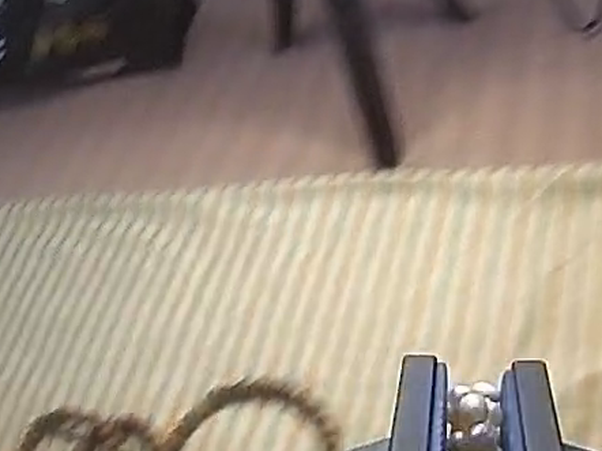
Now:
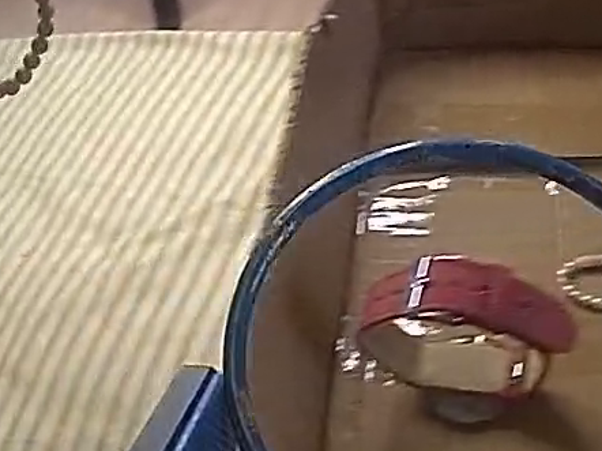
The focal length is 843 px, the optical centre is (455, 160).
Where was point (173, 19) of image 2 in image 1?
[394, 152]
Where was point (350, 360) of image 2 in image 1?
out of view
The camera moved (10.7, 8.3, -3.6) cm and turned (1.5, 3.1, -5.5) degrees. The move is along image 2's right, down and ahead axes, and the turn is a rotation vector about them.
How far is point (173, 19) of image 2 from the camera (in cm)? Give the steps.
Same point in image 1: (394, 152)
Lens distortion: too large to triangulate
Estimated depth ≈ 45.2 cm
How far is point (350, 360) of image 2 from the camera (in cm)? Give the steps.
Same point in image 1: out of view, so can't triangulate
Estimated depth ≈ 27.8 cm
